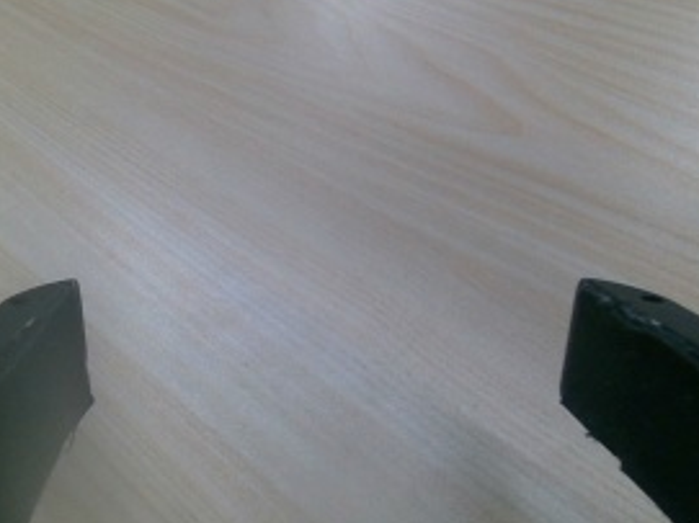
(1) is the camera less than 20 cm away from the point at column 47, row 392
Solution: Yes.
(2) Roughly how far is the point at column 321, row 289 from the point at column 88, row 485 in the actual scene?
Solution: 8.1 cm.
(3) Please determine how far apart the point at column 455, row 305 and the point at column 659, row 207 are.
Solution: 6.9 cm.
(4) distance from camera to the point at column 42, row 155?
Solution: 18.9 cm.
(5) How far is the point at column 52, row 300 from me, looking through this camera?
Solution: 8.3 cm.
